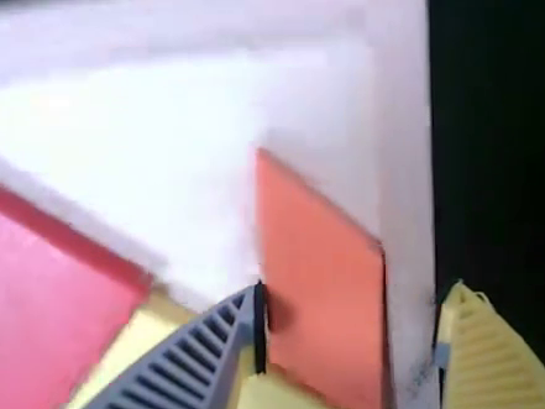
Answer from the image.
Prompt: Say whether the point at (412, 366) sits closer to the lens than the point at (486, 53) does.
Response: nope

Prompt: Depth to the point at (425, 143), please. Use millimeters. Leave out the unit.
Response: 115

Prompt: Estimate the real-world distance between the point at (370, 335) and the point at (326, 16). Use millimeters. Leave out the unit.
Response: 71

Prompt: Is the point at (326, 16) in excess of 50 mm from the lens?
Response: yep

